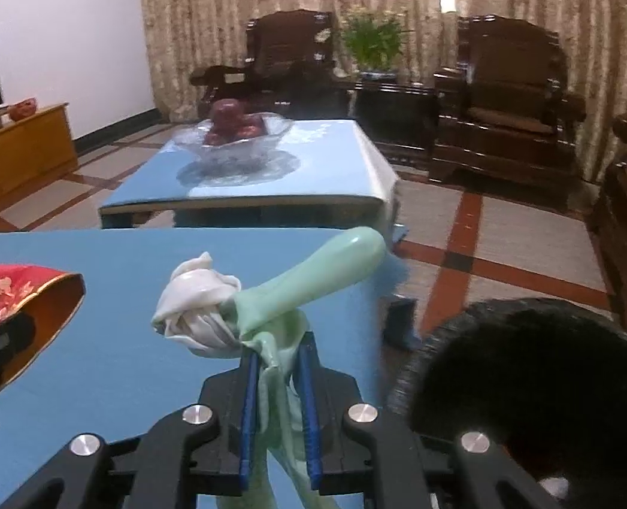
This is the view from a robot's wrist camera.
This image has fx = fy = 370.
Measured point to point, the pale green glove @ (x=283, y=320) and the point at (x=538, y=195) are 208 centimetres apart.
Comparing the bin @ (x=546, y=380) with the point at (x=32, y=58), the object at greater depth is the point at (x=32, y=58).
The depth of the cup @ (x=1, y=309) is 14 centimetres.
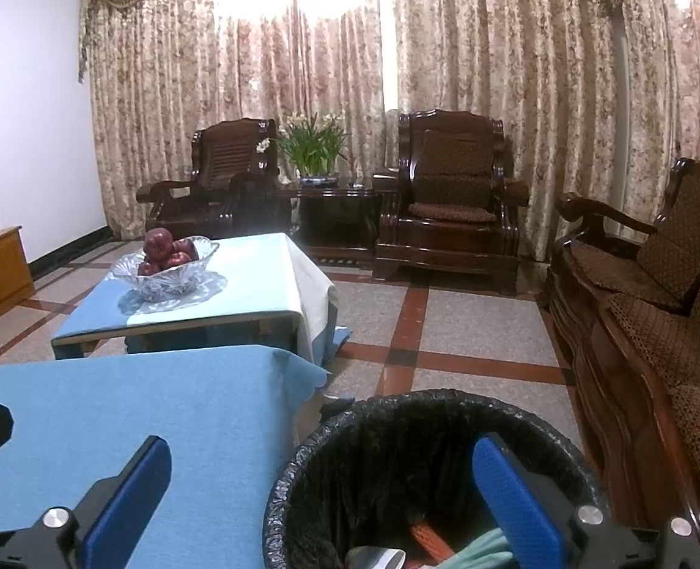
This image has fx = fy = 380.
Measured point to point, the black liner @ (x=420, y=421) and the point at (x=103, y=116) are 431 centimetres apart.
Comparing the point at (x=243, y=142) with the point at (x=480, y=175), the object at greater depth is the point at (x=243, y=142).
The depth of the black liner @ (x=420, y=421) is 42 centimetres.
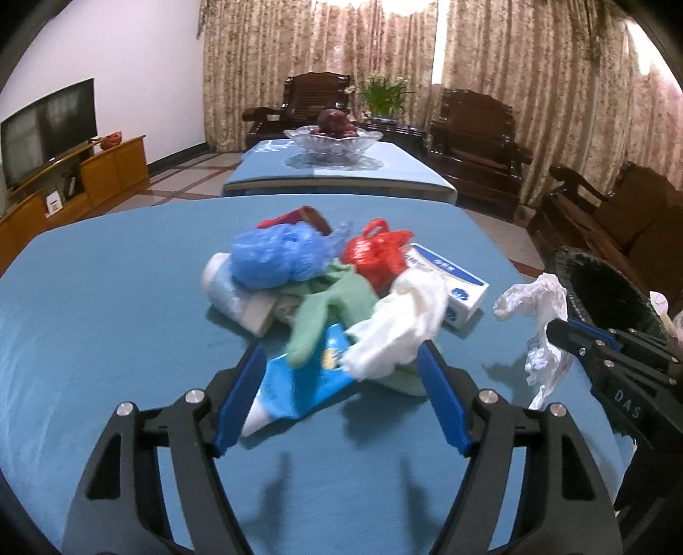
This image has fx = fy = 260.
Measured point to point, the green glove @ (x=328, y=308) and the white cylinder @ (x=226, y=290) are 9 centimetres apart.
Comparing the blue tube @ (x=298, y=384) with the point at (x=191, y=223), the object at greater depth is the point at (x=191, y=223).
The depth of the blue bag @ (x=273, y=255) is 20 centimetres.
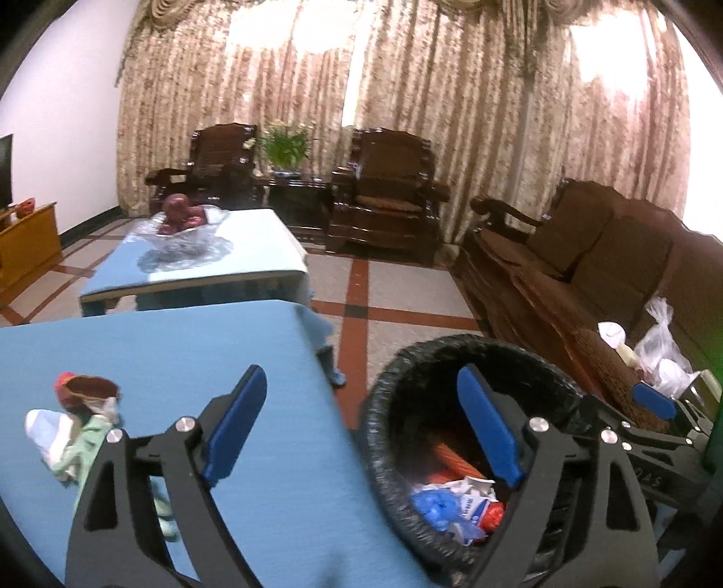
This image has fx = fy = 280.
Measured point to point, the blue table @ (x=180, y=353) and the point at (x=158, y=116) are 357 centimetres apart.
Comparing the point at (x=158, y=116) with the bin @ (x=452, y=344), the object at greater depth is the point at (x=158, y=116).
The depth of the blue table @ (x=180, y=353) is 33 centimetres.
